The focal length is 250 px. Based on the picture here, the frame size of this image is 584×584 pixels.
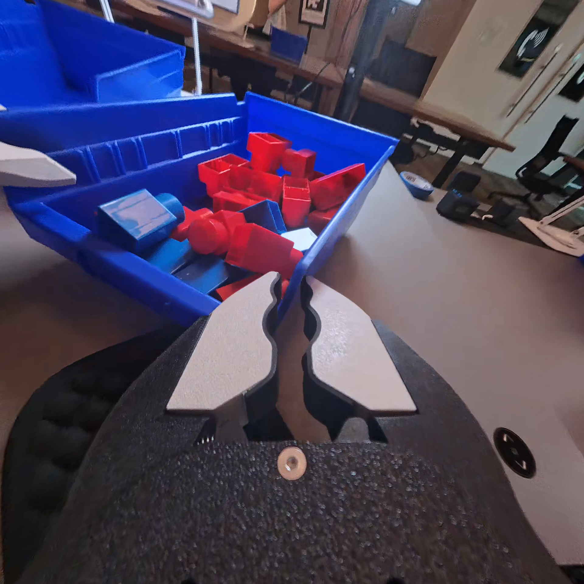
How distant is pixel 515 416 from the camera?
22.9 centimetres

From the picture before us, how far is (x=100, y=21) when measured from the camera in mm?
374

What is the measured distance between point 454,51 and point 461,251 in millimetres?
4858

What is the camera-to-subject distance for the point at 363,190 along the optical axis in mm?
196

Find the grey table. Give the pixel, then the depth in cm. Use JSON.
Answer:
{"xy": [442, 300], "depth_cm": 31.8}

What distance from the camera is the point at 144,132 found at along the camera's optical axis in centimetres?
22.0

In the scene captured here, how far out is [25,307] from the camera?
176 mm

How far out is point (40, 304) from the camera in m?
0.181

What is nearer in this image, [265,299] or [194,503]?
[194,503]

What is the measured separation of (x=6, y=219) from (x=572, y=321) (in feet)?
2.368

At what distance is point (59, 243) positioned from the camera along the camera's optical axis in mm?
158

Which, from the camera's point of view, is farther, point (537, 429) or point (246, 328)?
point (537, 429)

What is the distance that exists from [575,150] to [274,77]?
19.259 feet

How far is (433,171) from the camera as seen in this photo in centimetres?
342.6

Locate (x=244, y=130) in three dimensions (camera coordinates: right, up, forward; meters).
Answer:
(-0.065, 0.221, 0.334)

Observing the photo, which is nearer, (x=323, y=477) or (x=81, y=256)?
(x=323, y=477)

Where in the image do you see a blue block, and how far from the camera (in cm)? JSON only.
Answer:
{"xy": [136, 218], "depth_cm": 17.1}

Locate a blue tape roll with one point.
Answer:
(415,183)

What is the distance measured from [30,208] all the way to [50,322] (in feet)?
0.255

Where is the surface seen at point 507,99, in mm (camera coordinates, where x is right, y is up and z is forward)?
(3334, 2972, 3785)
